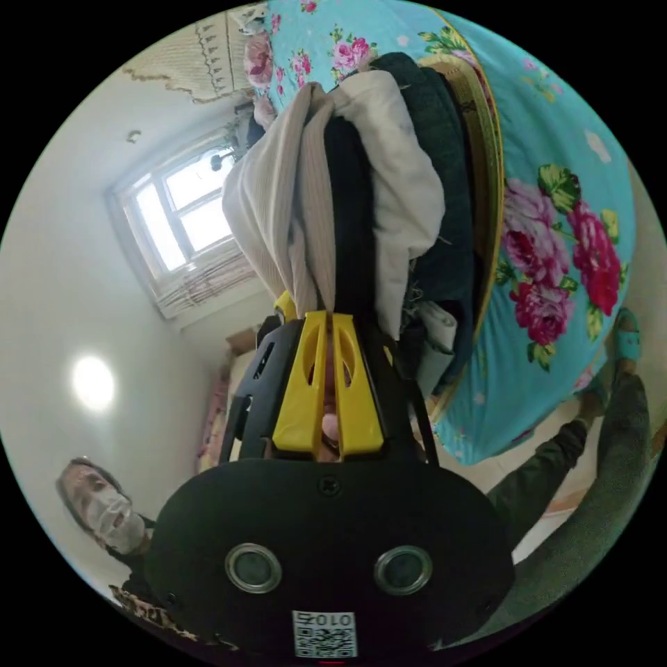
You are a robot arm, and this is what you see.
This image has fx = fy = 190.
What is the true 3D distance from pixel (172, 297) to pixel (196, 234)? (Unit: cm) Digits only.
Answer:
108.7
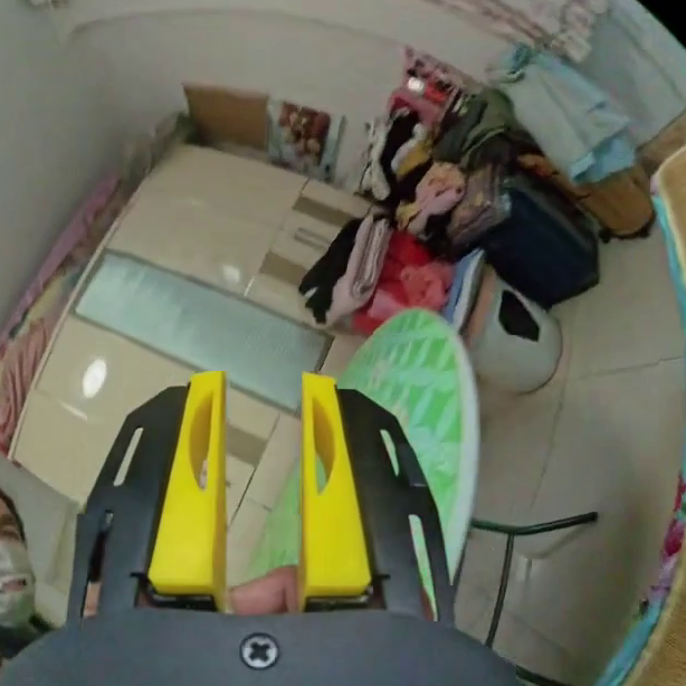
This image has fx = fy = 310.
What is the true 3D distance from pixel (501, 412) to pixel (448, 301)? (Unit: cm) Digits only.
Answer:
75.3
